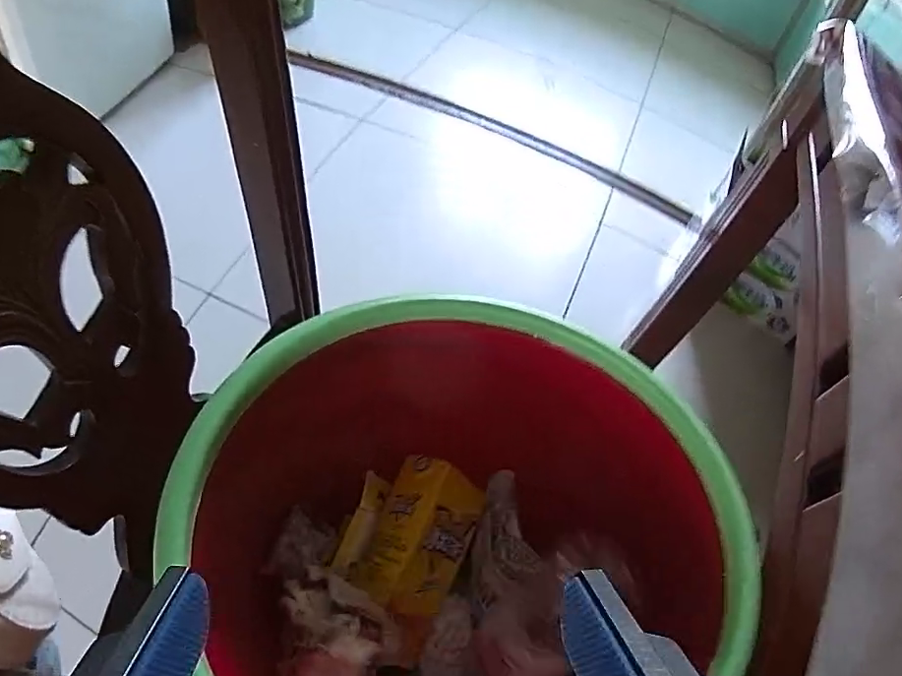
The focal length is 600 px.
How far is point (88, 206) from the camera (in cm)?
22.4
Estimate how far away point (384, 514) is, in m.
0.381
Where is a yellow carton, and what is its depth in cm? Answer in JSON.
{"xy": [432, 508], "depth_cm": 36.8}
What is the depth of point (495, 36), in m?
1.512
